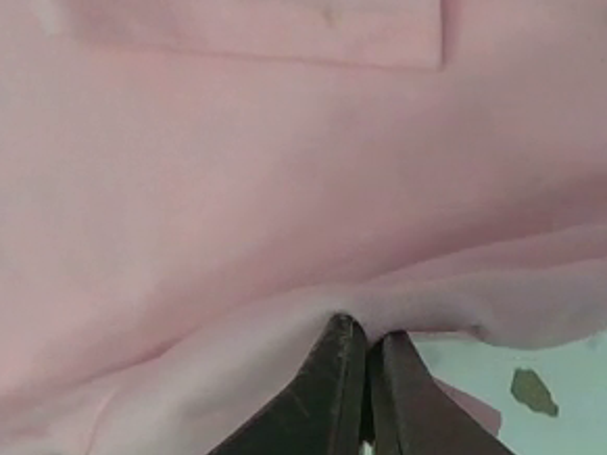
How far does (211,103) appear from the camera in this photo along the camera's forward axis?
10.53 inches

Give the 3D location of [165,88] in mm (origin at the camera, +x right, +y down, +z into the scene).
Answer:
(-44, -45, 271)

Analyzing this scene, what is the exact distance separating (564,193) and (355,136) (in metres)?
0.066

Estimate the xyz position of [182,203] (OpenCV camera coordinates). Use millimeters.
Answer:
(-40, -8, 280)

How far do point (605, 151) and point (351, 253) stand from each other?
8.5 cm

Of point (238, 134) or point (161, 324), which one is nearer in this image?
point (238, 134)

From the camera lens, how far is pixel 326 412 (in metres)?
0.097

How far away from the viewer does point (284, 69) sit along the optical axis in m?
0.256

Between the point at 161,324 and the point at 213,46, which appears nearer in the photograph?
the point at 213,46

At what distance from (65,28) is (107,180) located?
52 millimetres

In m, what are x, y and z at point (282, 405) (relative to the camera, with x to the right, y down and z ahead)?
(-0.002, 0.022, 0.101)

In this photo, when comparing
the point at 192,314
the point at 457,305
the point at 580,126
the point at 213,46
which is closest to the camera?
the point at 457,305

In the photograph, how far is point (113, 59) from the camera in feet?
0.901

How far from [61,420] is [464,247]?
16.7cm

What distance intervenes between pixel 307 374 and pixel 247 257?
0.166m

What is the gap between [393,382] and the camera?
0.353 feet

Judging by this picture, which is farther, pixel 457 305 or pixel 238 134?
pixel 238 134

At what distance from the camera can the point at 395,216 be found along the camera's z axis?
0.258m

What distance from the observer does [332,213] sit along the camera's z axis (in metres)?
0.264

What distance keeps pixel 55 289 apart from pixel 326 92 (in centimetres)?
12.6

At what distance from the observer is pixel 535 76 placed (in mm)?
232

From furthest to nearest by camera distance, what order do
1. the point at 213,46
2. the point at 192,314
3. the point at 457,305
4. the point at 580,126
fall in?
the point at 192,314 → the point at 213,46 → the point at 580,126 → the point at 457,305

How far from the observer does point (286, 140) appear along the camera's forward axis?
263mm
